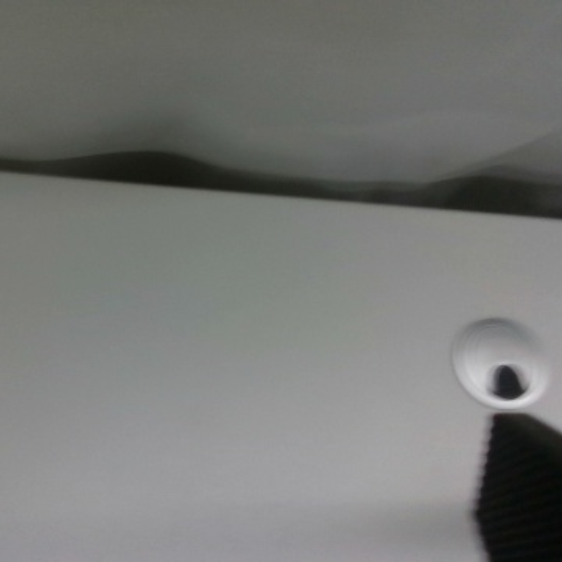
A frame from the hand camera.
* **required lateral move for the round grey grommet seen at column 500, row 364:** right
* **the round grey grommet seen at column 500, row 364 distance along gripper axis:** 28 centimetres
